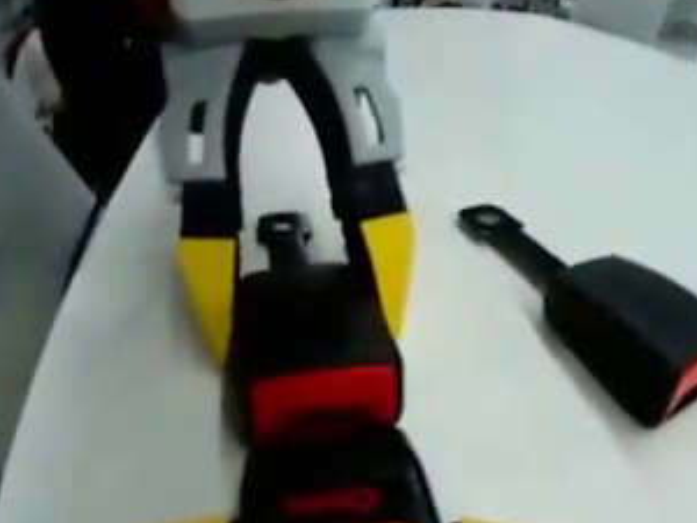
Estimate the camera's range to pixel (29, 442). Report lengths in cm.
14.5 centimetres

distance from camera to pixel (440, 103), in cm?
46.5 centimetres

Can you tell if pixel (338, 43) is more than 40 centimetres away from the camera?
no

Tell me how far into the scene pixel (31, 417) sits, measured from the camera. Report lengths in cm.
15.5 centimetres

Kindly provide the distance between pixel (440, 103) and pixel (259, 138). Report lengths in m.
0.187 metres

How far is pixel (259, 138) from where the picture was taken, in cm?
39.3 centimetres

